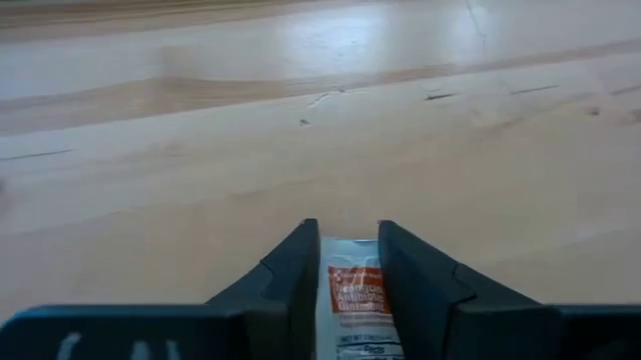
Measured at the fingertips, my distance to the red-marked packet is 3.3 centimeters.
